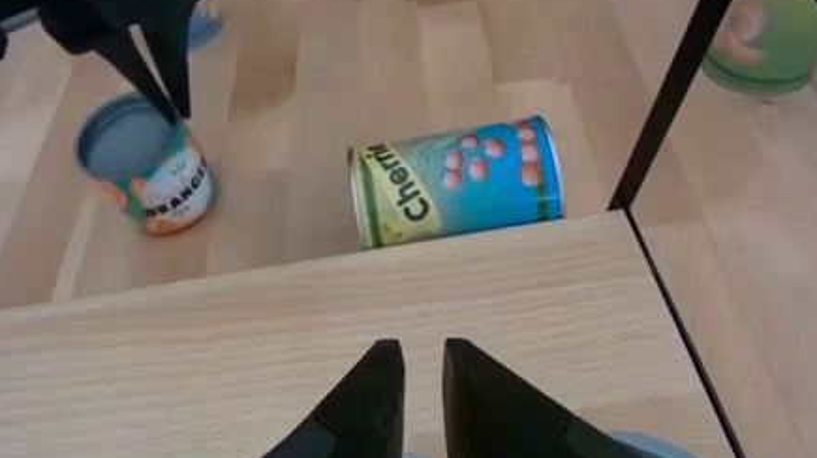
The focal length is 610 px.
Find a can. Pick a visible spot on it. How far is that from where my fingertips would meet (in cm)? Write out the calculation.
Where the fingertips would meet: pixel (418, 362), depth ≈ 11.0 cm
Can: pixel (459, 183), depth ≈ 28.7 cm
Ahead = object depth - fingertip depth = 28.7 - 11.0 = 17.7 cm
Right of the fingertips ≈ 3.6 cm
Down from the fingertips ≈ -5.3 cm
Straight-line distance = sqrt(ahead^2 + right^2 + down^2) = sqrt(17.7^2 + 3.6^2 + (-5.3)^2) = 18.8 cm
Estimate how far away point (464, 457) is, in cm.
8.7
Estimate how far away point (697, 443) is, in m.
0.222
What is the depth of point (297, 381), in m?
0.259
